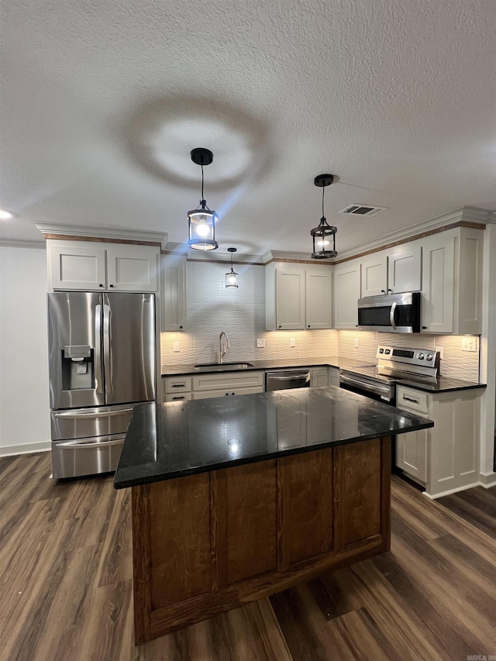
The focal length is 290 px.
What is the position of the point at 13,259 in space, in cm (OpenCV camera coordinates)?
(-267, -80, 331)

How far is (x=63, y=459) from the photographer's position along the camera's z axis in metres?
2.80

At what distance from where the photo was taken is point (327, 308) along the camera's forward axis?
419 cm

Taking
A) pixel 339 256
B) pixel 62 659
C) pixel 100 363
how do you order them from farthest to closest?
1. pixel 339 256
2. pixel 100 363
3. pixel 62 659

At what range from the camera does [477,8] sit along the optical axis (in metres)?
0.86

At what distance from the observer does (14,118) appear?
4.27ft

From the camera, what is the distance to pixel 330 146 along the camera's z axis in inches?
60.6

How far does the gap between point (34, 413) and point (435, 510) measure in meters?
4.21

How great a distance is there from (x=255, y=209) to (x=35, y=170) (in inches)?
59.6

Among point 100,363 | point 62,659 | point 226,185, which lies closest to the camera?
point 62,659

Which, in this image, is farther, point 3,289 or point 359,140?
point 3,289

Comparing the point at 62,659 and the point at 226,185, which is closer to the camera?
the point at 62,659

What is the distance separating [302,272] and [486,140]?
2.61 metres

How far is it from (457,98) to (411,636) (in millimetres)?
2416

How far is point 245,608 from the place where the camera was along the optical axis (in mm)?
1522

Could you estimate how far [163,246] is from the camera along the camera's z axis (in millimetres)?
3242

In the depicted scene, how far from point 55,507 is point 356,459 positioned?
2.46 metres

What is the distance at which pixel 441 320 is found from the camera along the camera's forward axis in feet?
8.63

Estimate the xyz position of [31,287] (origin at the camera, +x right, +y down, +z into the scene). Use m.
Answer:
(-2.53, -0.50, 3.39)

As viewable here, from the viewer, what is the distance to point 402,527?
6.93 ft

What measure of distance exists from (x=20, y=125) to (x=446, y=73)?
182 centimetres

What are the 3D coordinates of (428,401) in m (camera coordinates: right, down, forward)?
(1.54, 0.60, 2.46)

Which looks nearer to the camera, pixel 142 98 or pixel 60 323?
pixel 142 98
